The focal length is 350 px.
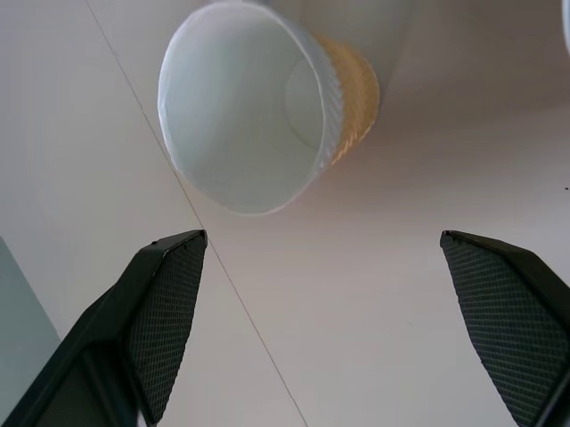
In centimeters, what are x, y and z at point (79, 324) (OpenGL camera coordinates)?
(-3.6, -1.9, -6.0)

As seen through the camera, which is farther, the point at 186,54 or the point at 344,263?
the point at 344,263

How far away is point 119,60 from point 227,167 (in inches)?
6.90

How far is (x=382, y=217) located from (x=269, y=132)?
77 millimetres

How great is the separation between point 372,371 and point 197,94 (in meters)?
0.211

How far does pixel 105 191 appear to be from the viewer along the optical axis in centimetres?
32.5

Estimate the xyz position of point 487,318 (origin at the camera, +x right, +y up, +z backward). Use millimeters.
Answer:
(47, -24, -81)

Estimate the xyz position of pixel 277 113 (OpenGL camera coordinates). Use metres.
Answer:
(-0.004, 0.053, -0.184)

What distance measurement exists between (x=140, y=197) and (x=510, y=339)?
11.37 inches

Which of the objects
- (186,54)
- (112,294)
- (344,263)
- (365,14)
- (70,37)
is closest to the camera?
(112,294)

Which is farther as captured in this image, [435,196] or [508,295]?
[435,196]

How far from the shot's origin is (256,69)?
0.529 ft

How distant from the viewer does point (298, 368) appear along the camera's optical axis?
28.2 cm

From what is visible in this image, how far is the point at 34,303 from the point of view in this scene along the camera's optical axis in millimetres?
500

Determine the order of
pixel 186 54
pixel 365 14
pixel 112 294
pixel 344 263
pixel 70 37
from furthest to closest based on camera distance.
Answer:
1. pixel 70 37
2. pixel 344 263
3. pixel 365 14
4. pixel 186 54
5. pixel 112 294

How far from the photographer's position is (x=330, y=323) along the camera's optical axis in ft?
0.811

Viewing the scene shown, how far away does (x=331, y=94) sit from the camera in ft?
0.358

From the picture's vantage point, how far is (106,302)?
0.206ft

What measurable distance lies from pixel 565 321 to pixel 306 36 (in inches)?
3.79

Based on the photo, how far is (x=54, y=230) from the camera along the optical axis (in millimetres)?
408

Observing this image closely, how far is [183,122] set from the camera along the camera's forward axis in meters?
0.143

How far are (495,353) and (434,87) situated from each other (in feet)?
0.411

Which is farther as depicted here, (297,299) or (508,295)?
(297,299)
